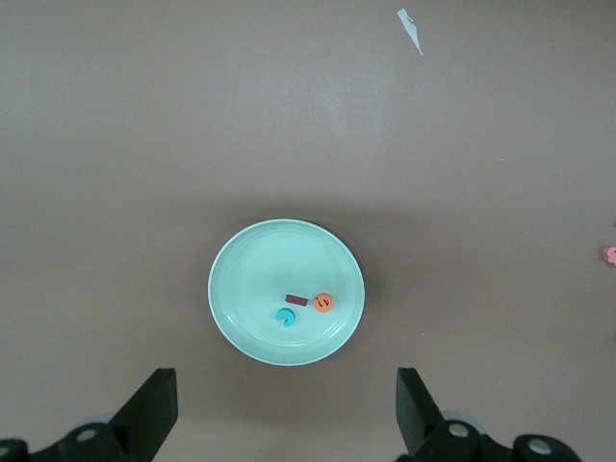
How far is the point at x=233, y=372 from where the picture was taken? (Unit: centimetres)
Approximately 52.8 cm.

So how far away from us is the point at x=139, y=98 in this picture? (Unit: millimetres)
450 mm.

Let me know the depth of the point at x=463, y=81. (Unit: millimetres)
It's roughly 432 mm from the lens.

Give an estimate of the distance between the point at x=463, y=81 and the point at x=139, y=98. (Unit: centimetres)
It comes to 38.7 cm.

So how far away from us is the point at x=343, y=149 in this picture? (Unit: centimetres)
The depth is 45.5 cm.

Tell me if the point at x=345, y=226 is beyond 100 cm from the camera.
no

